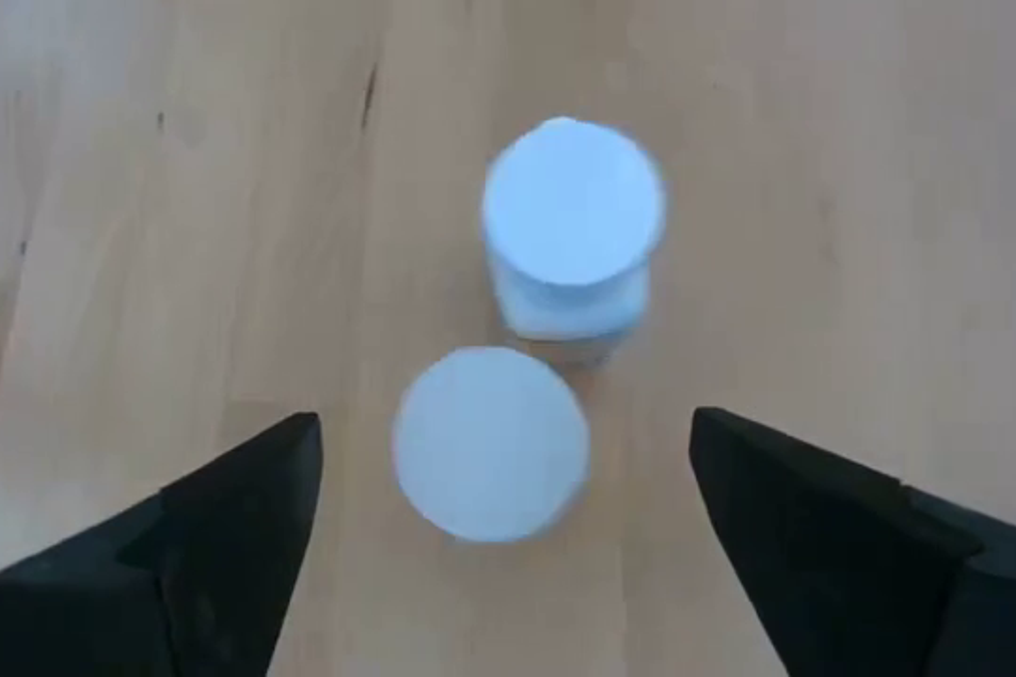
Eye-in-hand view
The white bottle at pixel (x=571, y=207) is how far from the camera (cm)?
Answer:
The camera is 13.3 centimetres from the white bottle at pixel (x=571, y=207).
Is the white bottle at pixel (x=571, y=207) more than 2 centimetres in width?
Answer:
yes
